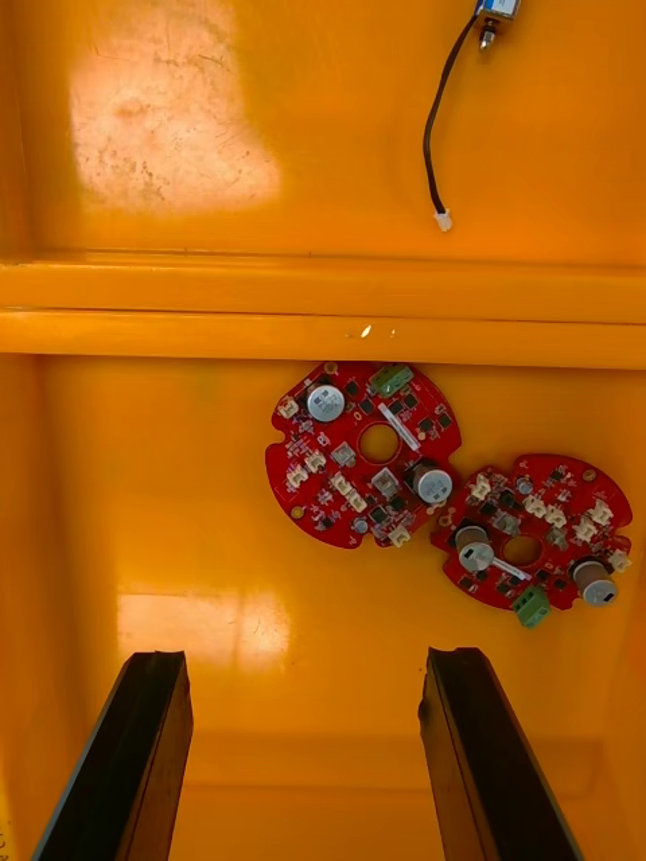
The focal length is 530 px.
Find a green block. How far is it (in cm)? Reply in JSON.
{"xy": [532, 606], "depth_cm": 26.1}
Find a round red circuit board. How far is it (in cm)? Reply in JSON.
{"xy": [326, 482], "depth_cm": 24.6}
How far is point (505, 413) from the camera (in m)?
0.25
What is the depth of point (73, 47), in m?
0.21
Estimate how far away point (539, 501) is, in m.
0.25
